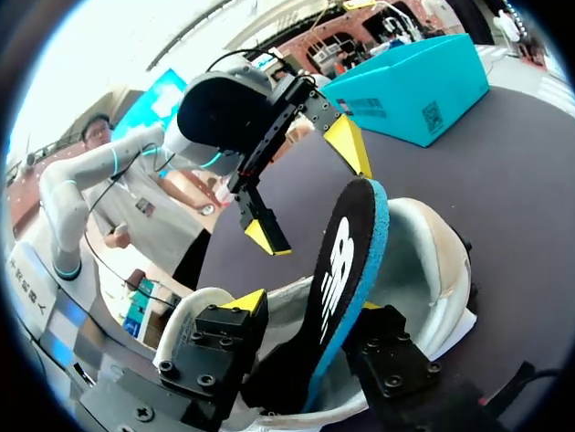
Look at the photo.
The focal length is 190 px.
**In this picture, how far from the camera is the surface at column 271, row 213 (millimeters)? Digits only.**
178

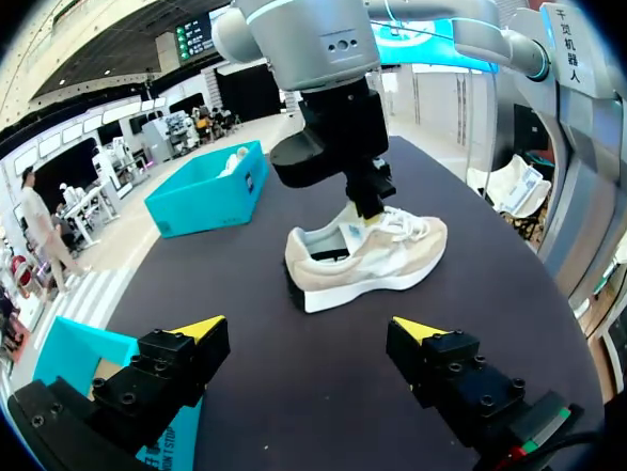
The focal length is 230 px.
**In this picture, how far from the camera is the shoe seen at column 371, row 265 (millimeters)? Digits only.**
298

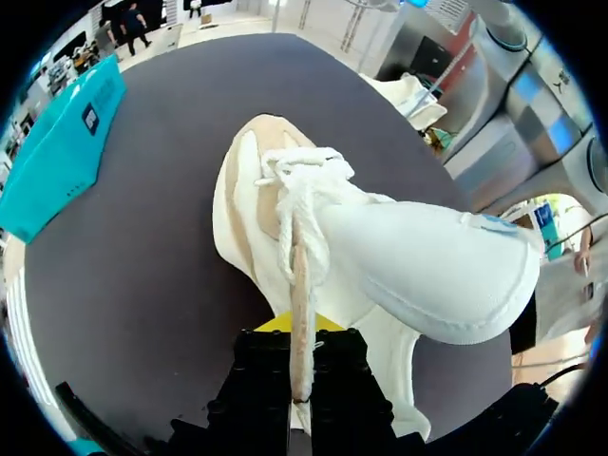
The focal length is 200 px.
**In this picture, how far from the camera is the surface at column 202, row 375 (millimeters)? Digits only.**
148

